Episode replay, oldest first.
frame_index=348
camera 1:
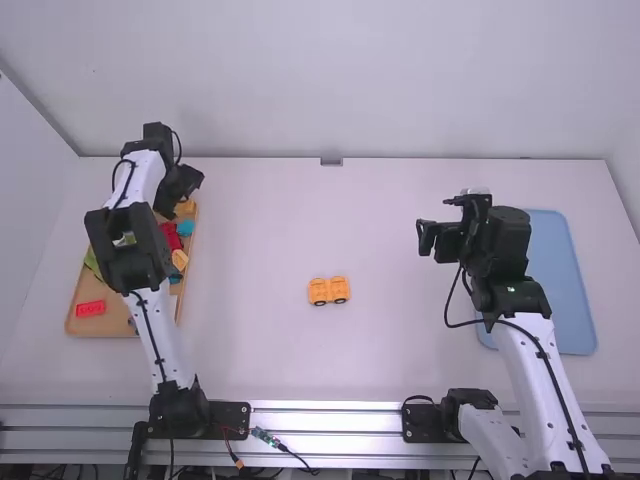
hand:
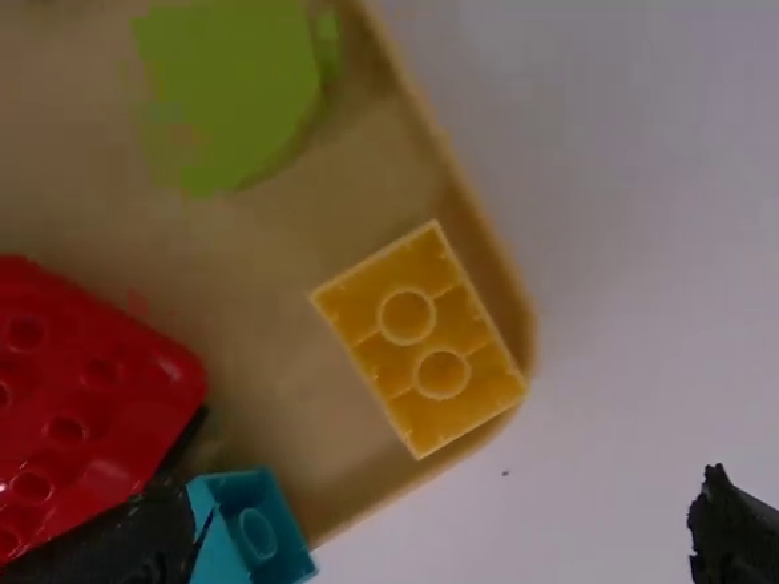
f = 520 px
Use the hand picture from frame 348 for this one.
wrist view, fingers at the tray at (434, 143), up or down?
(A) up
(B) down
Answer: A
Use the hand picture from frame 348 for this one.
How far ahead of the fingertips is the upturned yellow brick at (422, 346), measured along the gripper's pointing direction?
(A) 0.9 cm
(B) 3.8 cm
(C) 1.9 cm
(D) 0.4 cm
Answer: B
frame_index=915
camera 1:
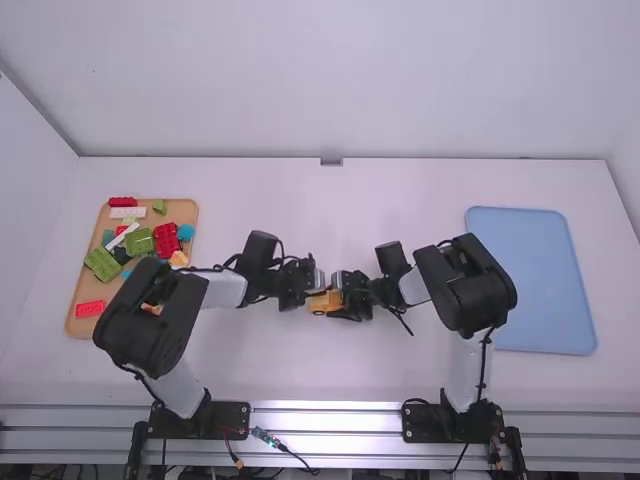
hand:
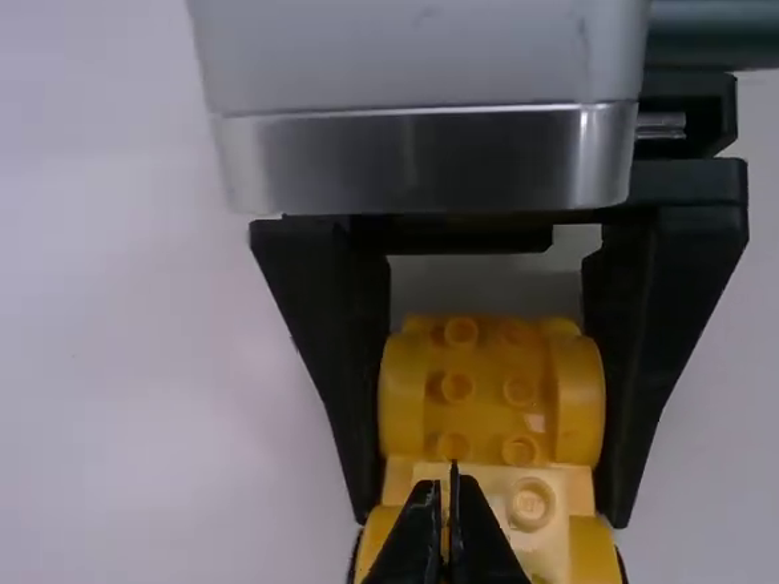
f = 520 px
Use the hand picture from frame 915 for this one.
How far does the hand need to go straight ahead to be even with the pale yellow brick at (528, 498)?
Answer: 1.5 cm
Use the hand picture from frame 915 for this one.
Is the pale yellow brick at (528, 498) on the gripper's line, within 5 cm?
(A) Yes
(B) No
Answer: A
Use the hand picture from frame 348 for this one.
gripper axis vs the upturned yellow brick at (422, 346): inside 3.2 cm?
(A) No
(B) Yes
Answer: B
